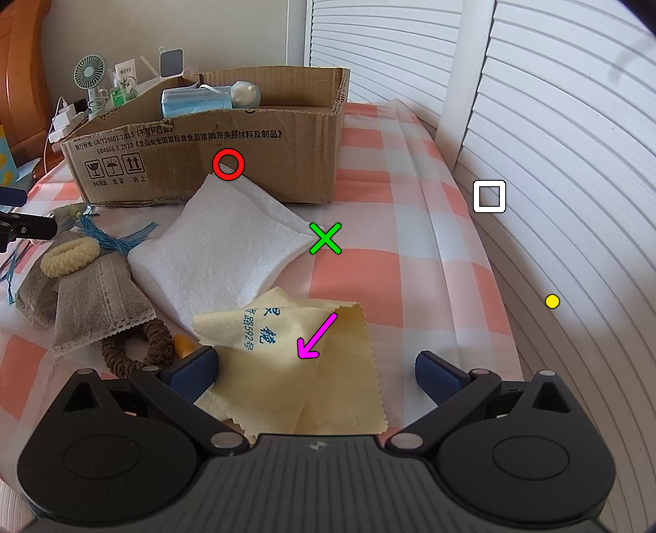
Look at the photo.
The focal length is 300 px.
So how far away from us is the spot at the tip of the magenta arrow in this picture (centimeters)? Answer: roughly 11.5 cm
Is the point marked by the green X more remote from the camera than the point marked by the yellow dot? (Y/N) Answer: N
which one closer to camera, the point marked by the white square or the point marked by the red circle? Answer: the point marked by the red circle
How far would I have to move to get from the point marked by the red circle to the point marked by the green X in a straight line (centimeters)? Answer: roughly 9.0 cm
